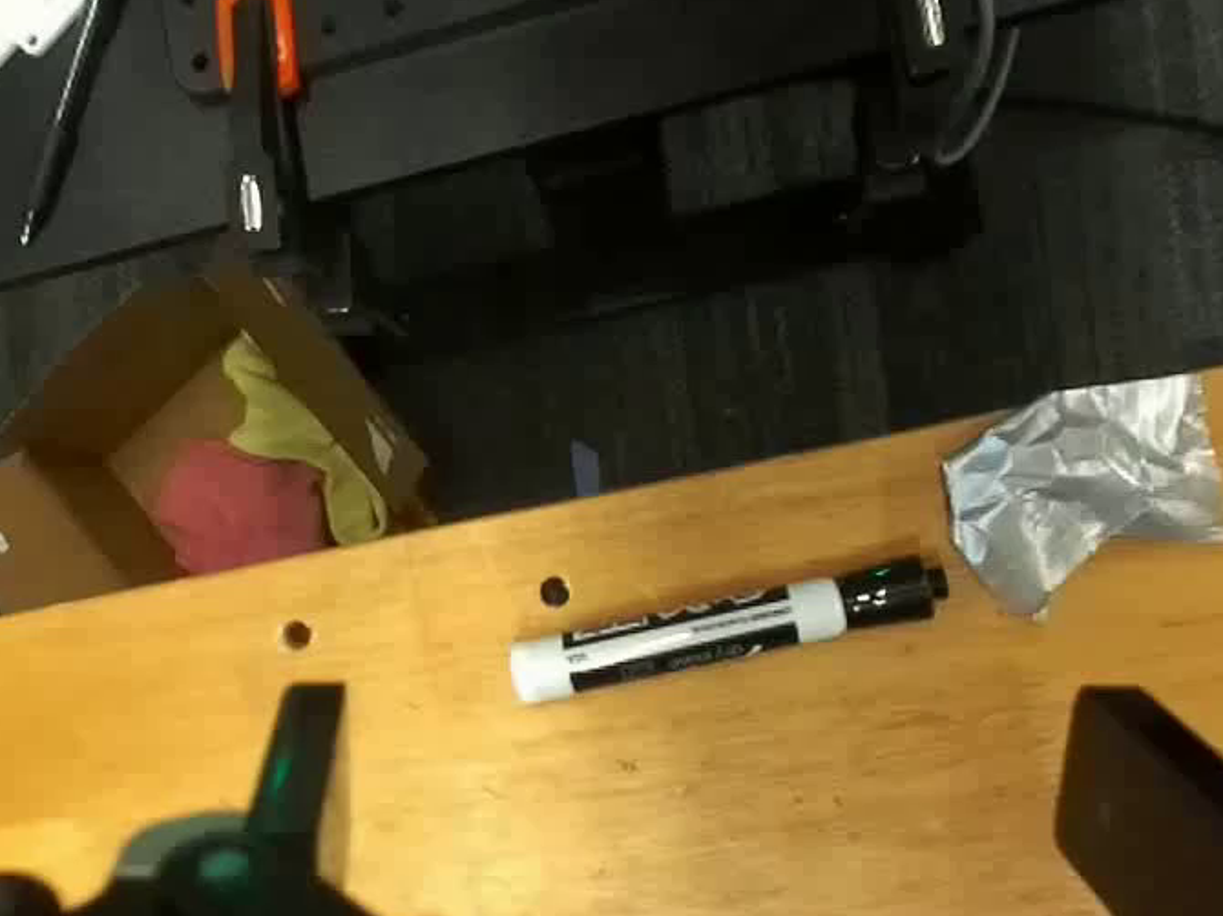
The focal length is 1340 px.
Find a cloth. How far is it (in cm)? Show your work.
Position in the image: (238, 506)
Edge pixels: (152, 514), (318, 490)
Span in pixels = √((318 − 152)² + (514 − 490)²) = 168 px
True span ≈ 13.5 cm
Depth = focal length × true span ÷ span in pixels = 1340 × 13.5 ÷ 168 = 107.7 cm
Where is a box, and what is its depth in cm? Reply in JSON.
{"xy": [42, 524], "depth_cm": 96.1}
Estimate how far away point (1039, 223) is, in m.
1.058
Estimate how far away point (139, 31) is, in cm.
48.8
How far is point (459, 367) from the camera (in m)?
1.144
